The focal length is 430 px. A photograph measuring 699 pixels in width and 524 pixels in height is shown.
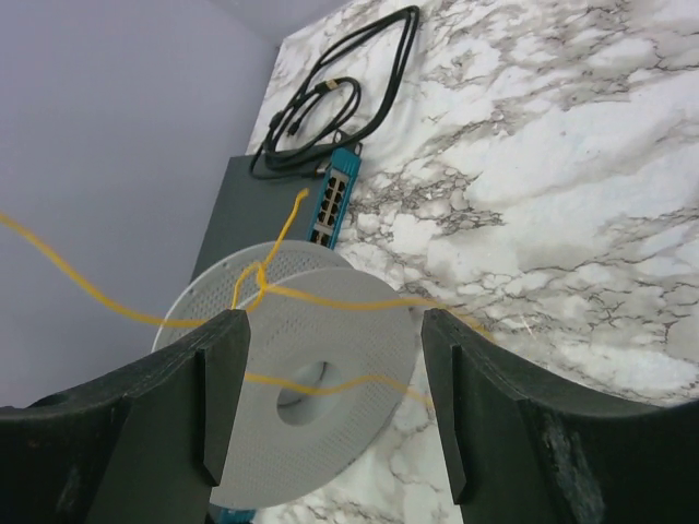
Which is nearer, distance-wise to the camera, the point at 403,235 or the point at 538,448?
the point at 538,448

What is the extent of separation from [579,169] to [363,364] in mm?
220

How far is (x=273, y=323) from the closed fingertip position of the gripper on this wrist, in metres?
0.134

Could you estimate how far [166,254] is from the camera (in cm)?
76.0

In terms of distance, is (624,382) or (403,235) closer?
(624,382)

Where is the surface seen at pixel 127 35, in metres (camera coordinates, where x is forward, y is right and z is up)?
(0.681, -0.362, 0.368)

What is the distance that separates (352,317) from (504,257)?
0.134 meters

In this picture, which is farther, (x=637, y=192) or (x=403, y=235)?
(x=403, y=235)

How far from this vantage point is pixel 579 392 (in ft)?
0.249

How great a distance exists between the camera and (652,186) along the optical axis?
0.278 metres

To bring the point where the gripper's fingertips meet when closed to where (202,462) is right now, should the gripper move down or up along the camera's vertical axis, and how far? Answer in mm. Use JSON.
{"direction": "down", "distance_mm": 28}

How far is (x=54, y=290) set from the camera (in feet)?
2.168

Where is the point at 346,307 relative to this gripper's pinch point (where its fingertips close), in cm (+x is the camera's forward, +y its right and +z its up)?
(15.5, 0.2, -1.1)

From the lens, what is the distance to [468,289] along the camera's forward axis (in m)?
0.361

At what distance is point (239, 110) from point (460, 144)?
21.38 inches

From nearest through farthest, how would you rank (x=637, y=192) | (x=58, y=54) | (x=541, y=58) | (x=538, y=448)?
1. (x=538, y=448)
2. (x=637, y=192)
3. (x=541, y=58)
4. (x=58, y=54)

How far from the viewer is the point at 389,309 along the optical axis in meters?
0.331

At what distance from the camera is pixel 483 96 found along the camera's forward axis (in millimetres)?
404

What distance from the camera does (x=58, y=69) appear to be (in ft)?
2.073

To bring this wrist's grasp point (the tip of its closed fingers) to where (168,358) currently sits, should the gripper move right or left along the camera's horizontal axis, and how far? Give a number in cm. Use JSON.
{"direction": "left", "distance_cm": 3.6}

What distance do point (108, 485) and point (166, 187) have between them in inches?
29.90

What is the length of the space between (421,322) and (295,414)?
136mm

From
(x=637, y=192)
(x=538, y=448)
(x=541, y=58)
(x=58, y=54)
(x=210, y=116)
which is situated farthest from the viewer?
(x=210, y=116)

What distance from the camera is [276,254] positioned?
330 millimetres

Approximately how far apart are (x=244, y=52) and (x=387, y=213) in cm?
54.5

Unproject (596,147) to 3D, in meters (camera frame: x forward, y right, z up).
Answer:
(0.312, 0.180, 0.086)

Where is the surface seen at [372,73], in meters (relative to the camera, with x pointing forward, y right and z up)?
(0.549, 0.026, 0.245)
